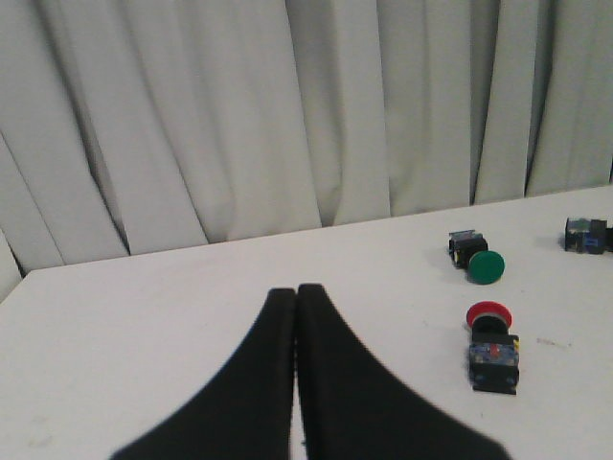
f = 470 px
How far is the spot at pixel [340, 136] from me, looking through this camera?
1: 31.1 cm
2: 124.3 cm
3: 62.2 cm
3: 62.2 cm
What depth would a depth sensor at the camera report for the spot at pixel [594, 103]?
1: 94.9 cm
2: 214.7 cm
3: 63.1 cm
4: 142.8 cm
3: 63.1 cm
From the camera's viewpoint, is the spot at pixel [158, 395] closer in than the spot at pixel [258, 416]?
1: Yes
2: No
2: No
